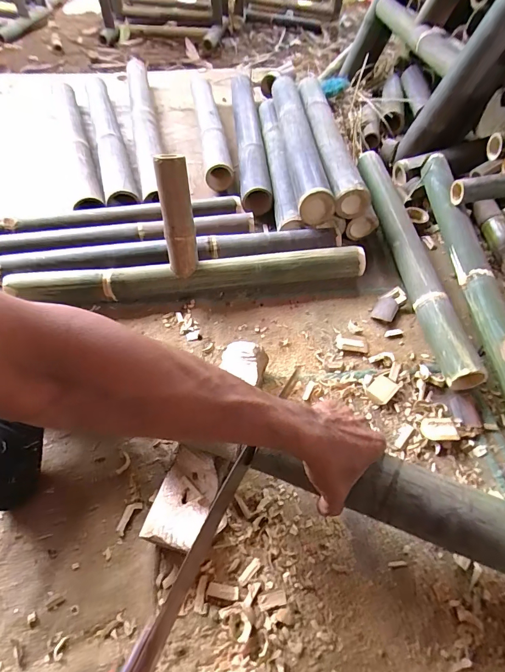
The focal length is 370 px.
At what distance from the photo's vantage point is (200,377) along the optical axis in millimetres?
301

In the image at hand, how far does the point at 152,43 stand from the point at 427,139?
194.7 cm

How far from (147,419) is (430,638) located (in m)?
0.415

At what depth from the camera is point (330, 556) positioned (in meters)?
0.469

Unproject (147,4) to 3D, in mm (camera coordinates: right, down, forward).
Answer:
(-603, -1915, 2159)

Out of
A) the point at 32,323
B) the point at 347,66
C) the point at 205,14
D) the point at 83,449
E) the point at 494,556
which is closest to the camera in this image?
the point at 32,323

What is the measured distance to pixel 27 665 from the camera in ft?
1.314

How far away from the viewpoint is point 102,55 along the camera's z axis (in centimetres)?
201.8

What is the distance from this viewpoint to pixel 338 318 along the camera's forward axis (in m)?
0.703

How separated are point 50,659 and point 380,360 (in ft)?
1.920

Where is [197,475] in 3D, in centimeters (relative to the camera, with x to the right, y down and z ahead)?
(-7.2, 18.3, 49.1)

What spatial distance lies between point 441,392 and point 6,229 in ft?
2.885

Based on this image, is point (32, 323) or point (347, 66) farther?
point (347, 66)

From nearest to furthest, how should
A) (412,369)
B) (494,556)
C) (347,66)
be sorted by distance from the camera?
(494,556)
(412,369)
(347,66)

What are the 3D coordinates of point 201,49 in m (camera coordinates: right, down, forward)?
(-0.285, -1.598, 2.084)

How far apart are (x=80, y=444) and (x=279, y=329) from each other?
0.375m

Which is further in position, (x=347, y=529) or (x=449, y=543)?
(x=347, y=529)

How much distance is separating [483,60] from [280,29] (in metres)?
1.959

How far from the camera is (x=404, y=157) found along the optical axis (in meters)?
0.967

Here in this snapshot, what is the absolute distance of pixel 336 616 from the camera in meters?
0.431

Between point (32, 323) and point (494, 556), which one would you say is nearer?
point (32, 323)

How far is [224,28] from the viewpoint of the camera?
222.6cm

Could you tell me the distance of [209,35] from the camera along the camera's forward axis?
2.032 metres
